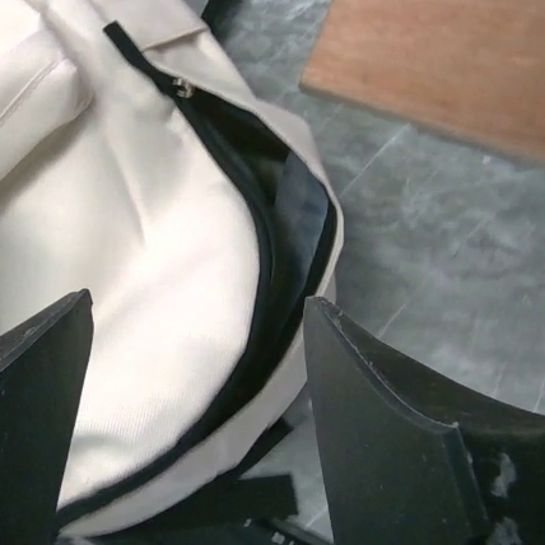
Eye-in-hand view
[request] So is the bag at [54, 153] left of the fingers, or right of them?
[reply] left
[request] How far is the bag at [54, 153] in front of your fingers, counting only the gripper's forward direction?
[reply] ~126 mm
